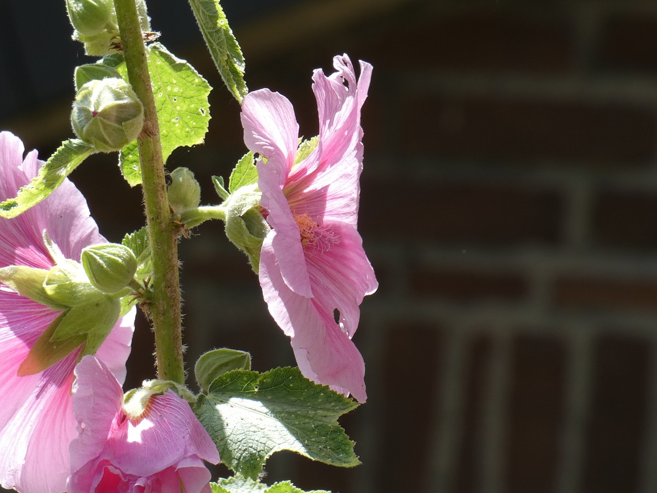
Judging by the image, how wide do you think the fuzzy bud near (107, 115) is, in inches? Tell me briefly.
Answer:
Width-wise, the fuzzy bud near (107, 115) comes in at 0.8 in.
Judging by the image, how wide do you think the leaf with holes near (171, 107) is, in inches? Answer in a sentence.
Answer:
Width-wise, the leaf with holes near (171, 107) comes in at 1.2 in.
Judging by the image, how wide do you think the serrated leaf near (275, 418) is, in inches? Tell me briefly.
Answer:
Width-wise, the serrated leaf near (275, 418) comes in at 1.2 in.
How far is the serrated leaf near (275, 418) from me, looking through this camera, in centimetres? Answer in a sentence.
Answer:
The camera sees the serrated leaf near (275, 418) at a depth of 46.4 cm.
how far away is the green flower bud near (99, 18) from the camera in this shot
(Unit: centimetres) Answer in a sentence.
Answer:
The estimated depth of the green flower bud near (99, 18) from the camera is 48.5 cm.
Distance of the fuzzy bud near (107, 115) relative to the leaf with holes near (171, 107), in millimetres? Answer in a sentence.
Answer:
Taking depth into account, the leaf with holes near (171, 107) and the fuzzy bud near (107, 115) are 63 mm apart.
